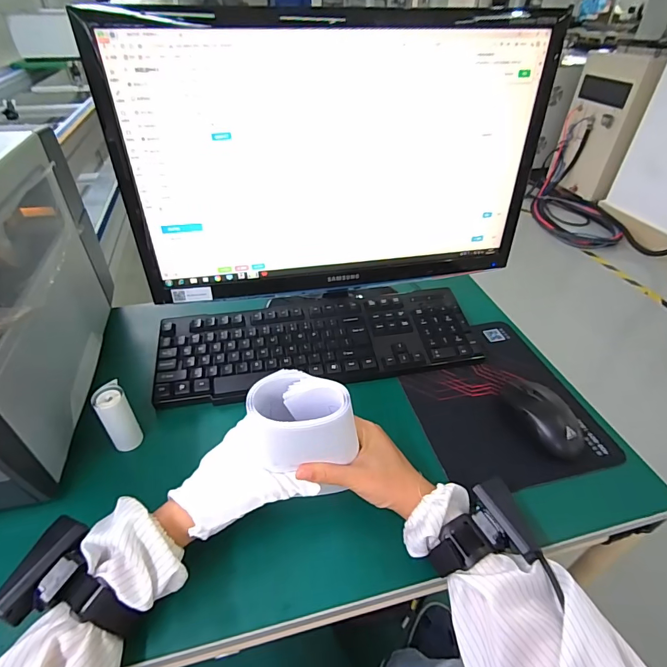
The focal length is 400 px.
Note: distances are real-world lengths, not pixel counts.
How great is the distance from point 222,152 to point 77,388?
35.0 centimetres

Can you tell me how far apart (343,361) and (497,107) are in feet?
1.246

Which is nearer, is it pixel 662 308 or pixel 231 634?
pixel 231 634

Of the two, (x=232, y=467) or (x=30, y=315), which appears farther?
(x=30, y=315)

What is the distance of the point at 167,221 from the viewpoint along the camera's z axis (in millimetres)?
496

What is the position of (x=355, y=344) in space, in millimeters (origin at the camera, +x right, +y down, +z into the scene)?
(32, 16, 577)

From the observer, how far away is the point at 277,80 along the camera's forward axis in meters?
0.437

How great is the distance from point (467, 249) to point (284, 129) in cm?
32.2

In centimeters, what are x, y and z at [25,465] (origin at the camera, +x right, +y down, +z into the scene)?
(-30.3, 13.0, 39.5)

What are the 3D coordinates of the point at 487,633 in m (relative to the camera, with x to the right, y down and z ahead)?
(0.118, 0.229, 0.308)

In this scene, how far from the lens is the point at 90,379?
547 millimetres

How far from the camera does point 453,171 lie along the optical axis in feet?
1.803

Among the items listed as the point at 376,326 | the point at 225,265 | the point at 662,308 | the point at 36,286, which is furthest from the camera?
the point at 662,308

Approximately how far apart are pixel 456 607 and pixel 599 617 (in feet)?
0.342

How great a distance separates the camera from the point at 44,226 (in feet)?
1.964

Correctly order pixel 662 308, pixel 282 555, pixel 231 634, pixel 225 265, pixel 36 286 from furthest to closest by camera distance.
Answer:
pixel 662 308, pixel 225 265, pixel 36 286, pixel 282 555, pixel 231 634

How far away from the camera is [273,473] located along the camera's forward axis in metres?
0.375

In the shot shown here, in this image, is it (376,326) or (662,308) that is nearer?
(376,326)

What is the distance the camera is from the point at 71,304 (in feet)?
1.682

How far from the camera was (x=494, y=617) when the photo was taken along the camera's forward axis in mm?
303

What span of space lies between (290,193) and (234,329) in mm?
209

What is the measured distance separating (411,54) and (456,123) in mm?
105

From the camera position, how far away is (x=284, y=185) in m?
0.506
